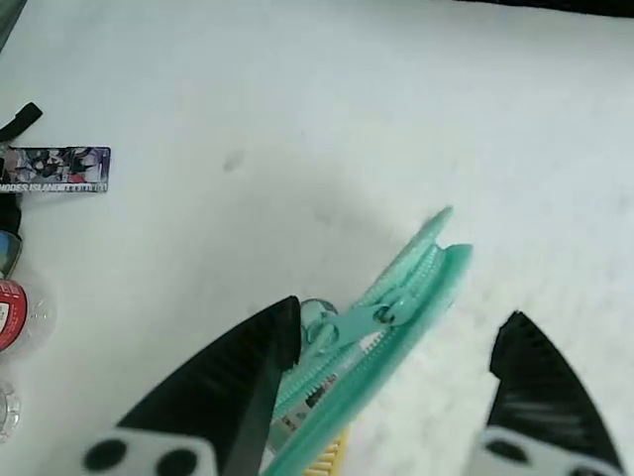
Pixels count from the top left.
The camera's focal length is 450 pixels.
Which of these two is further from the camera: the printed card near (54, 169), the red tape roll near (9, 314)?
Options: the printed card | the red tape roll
the printed card
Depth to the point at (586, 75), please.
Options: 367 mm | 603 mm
367 mm
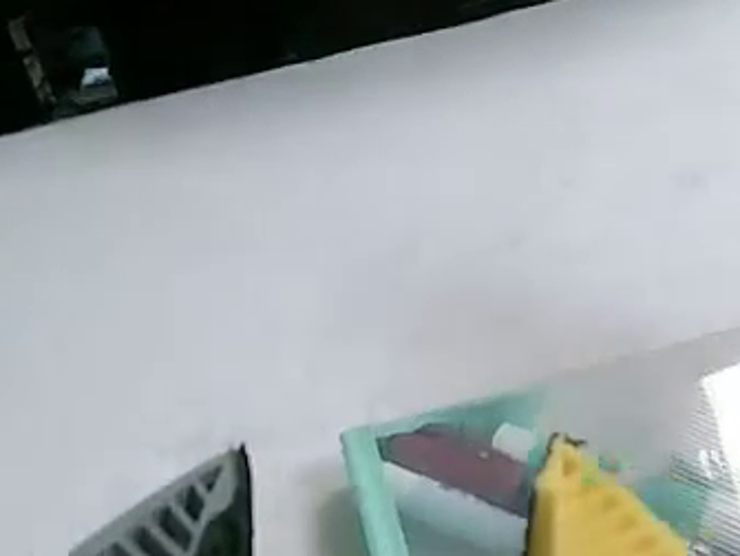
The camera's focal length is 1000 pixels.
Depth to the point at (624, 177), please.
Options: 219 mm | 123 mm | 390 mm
390 mm
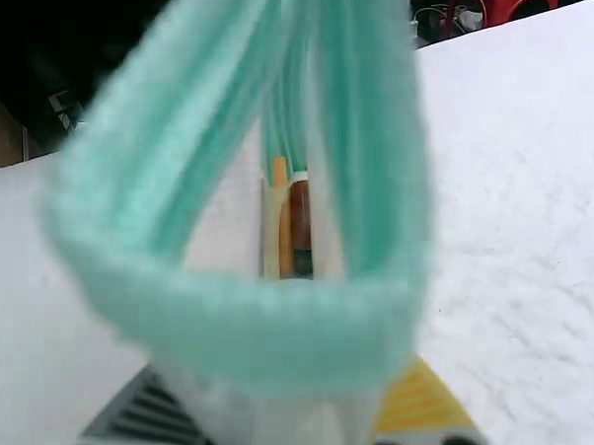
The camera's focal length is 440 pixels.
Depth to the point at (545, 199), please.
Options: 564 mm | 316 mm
316 mm
